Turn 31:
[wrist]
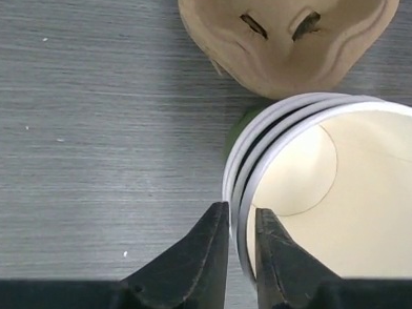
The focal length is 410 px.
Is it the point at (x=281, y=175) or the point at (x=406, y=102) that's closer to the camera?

point at (x=281, y=175)

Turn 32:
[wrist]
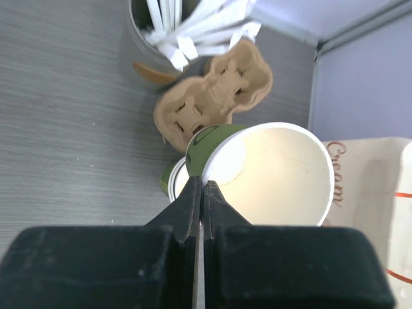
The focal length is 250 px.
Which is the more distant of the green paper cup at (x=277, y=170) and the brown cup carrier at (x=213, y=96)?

brown cup carrier

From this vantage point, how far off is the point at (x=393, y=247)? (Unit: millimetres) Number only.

252

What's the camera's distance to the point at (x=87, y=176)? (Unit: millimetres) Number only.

378

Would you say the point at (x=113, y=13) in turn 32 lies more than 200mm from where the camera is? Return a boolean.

true

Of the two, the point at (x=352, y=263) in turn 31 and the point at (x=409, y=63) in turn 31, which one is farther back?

point at (x=409, y=63) in turn 31

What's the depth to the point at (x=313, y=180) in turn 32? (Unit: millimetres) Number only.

162

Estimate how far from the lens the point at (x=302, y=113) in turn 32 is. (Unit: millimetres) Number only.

547

